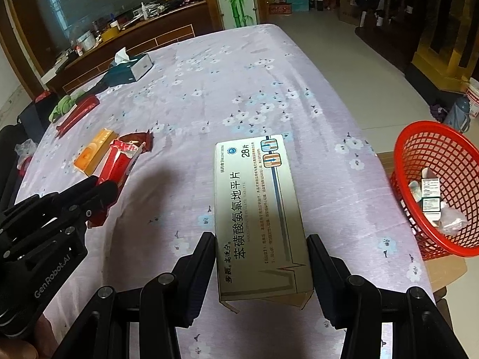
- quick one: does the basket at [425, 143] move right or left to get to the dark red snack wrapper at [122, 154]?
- Left
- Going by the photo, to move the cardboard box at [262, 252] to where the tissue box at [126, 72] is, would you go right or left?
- Left
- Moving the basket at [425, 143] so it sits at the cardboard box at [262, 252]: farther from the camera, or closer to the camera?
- Closer
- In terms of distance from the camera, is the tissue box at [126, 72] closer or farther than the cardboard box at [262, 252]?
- Farther
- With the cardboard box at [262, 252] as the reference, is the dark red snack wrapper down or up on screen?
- Up
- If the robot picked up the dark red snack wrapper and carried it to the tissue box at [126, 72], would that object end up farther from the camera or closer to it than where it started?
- Farther
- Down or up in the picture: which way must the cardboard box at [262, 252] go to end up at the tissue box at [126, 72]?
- Up
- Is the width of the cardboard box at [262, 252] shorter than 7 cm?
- Yes
